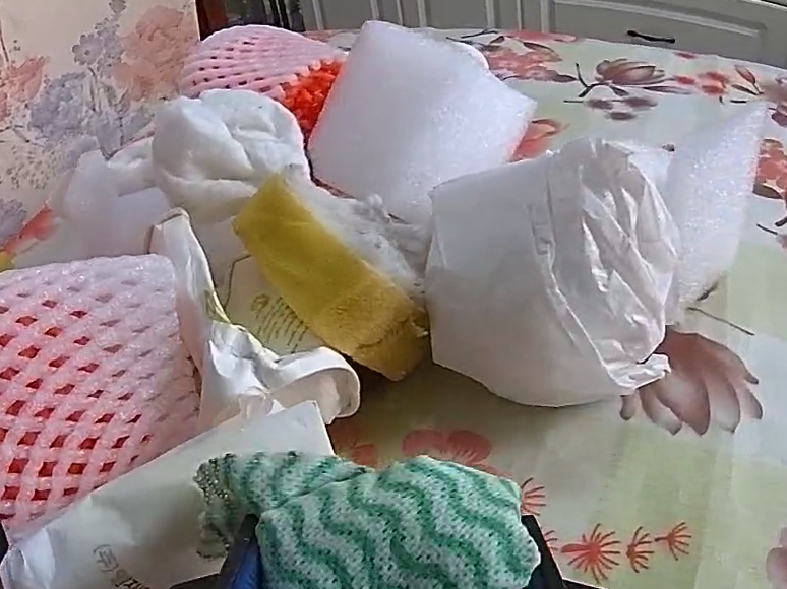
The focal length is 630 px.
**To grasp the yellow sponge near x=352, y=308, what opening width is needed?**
about 2.2 cm

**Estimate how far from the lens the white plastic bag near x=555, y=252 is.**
about 14.8 cm

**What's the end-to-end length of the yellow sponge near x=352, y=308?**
about 7.0 cm

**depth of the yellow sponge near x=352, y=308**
about 16.1 cm

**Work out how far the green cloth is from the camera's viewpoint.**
about 9.6 cm

